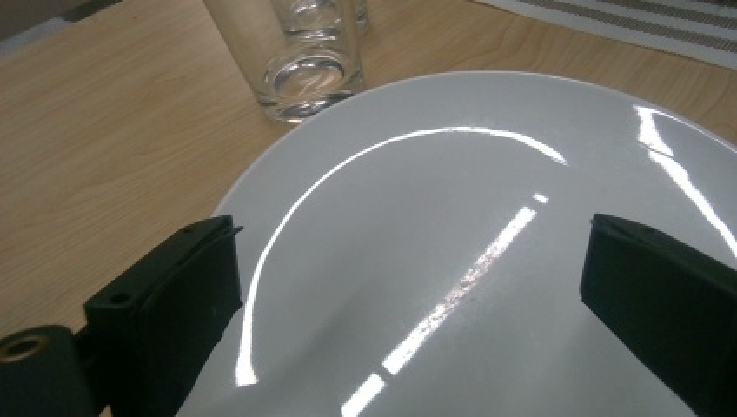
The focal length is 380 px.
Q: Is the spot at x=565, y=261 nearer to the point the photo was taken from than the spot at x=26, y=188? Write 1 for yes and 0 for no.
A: 1
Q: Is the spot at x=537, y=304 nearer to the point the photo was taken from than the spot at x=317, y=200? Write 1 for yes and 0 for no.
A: 1
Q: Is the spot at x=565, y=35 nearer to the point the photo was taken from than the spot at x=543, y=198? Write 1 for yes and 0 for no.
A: 0
